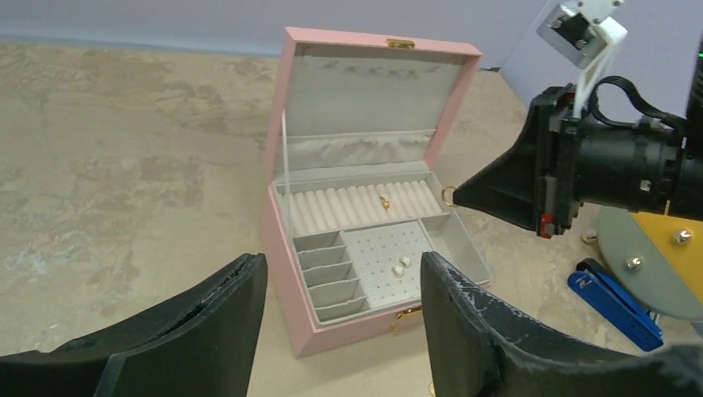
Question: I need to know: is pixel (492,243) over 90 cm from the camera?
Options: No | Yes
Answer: No

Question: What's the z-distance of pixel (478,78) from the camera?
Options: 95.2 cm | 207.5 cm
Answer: 95.2 cm

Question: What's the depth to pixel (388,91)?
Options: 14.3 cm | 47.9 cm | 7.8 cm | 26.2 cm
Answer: 47.9 cm

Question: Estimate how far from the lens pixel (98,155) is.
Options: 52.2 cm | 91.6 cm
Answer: 52.2 cm

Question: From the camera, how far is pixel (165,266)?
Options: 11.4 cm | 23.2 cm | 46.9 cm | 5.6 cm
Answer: 46.9 cm

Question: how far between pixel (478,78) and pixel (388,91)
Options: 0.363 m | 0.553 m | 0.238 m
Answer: 0.553 m

